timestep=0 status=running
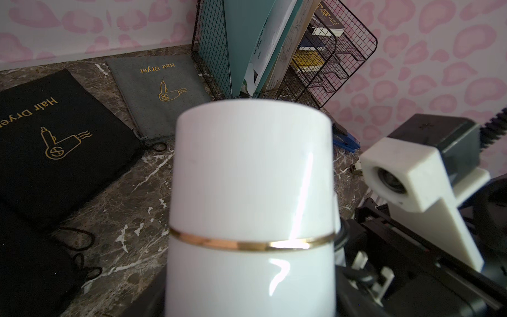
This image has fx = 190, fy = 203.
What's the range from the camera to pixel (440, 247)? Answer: 12.0 centimetres
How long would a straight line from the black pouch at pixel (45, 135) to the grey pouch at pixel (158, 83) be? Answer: 24.0 centimetres
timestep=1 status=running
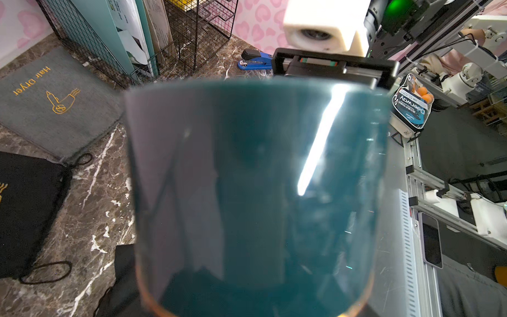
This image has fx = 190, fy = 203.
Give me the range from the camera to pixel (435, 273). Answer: 59.4 centimetres
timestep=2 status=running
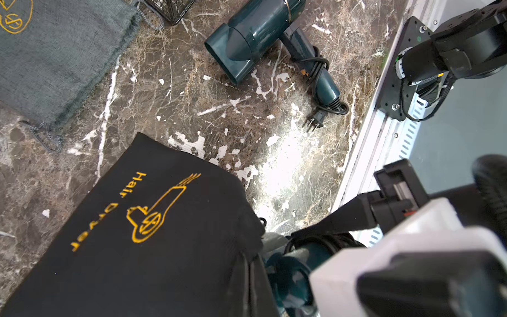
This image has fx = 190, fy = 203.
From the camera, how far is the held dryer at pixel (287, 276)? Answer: 11.2 centimetres
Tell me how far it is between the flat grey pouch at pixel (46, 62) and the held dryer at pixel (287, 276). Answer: 36.2 centimetres
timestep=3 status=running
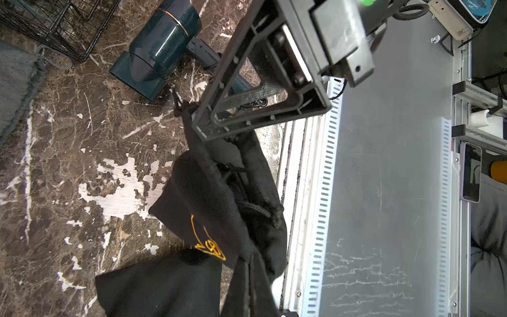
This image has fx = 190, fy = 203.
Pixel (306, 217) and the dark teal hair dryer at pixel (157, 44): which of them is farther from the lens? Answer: Pixel (306, 217)
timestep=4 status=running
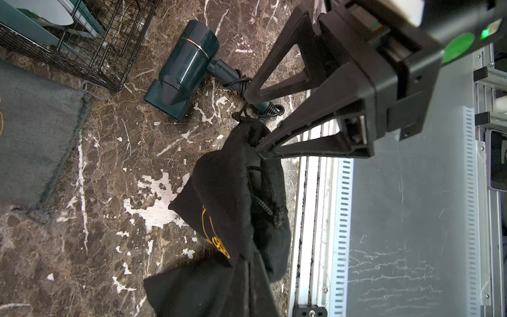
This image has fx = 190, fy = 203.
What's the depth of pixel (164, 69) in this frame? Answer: 30.7 centimetres
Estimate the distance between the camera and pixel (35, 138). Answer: 29.5 centimetres
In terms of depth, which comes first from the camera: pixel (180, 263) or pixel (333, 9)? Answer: Pixel (333, 9)
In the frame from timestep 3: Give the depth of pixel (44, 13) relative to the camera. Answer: 28.5 centimetres
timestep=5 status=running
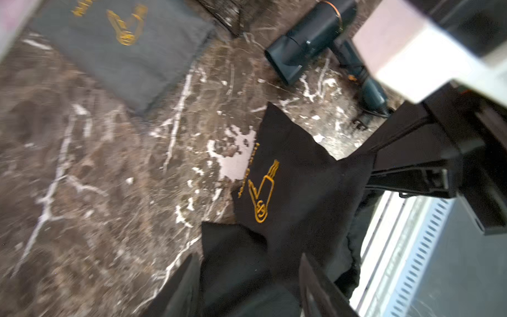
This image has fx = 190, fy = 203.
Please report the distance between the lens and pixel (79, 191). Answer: 30.6 centimetres
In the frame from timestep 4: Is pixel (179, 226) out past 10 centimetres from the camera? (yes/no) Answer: Yes
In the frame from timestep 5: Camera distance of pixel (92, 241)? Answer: 30.4 centimetres
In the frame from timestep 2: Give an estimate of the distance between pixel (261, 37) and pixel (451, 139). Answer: 48.4 centimetres
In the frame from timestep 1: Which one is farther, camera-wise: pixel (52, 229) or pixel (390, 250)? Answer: Pixel (390, 250)
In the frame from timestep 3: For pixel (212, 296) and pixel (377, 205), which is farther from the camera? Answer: Pixel (377, 205)
